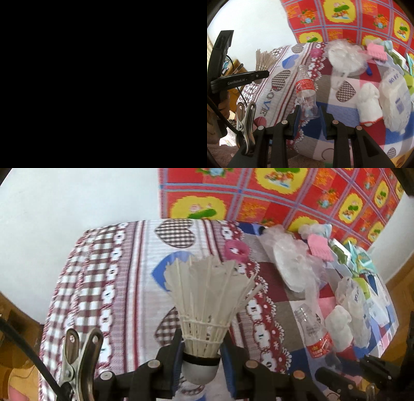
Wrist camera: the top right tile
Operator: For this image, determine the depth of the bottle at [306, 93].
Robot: 0.130 m
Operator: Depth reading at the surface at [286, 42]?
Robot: 0.376 m
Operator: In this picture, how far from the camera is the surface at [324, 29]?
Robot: 0.258 m
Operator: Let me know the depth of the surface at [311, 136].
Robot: 0.130 m
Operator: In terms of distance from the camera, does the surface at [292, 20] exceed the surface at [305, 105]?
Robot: yes
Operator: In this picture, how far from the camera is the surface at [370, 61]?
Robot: 0.191 m
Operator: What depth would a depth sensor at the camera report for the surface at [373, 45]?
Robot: 0.177 m
